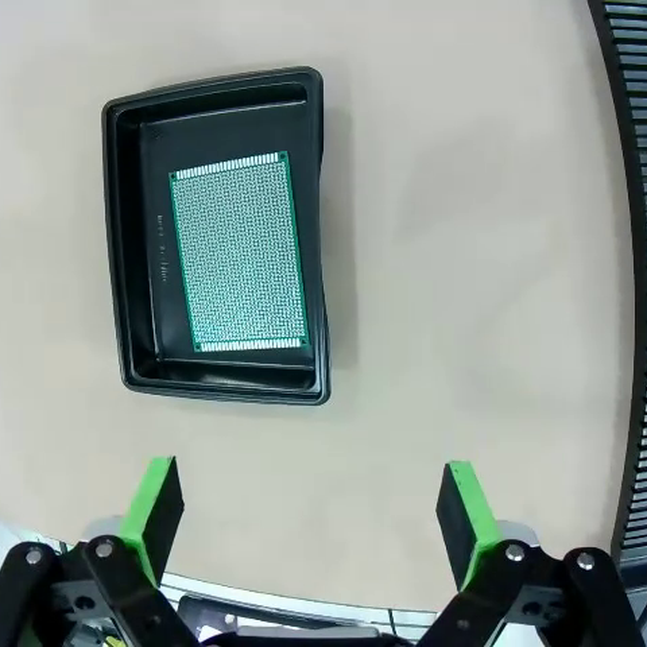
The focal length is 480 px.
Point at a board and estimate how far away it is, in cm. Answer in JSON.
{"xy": [237, 252], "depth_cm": 29.6}
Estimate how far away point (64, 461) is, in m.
0.389
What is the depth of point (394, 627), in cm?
51.1
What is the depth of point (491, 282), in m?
0.264
